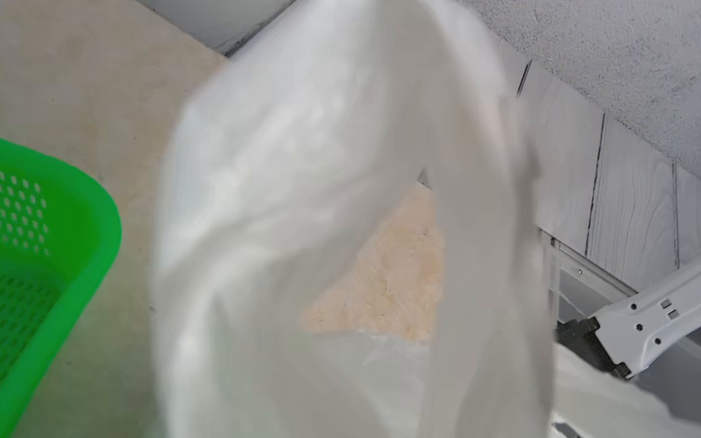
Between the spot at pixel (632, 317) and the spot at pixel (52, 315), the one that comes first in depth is the spot at pixel (52, 315).
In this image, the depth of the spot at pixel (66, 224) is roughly 355 millimeters.
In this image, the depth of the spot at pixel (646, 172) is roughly 600 millimeters.
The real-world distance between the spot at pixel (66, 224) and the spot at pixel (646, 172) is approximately 701 millimeters.
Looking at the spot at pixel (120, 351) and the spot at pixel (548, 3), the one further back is the spot at pixel (548, 3).
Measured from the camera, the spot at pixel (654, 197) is 608 millimeters away.
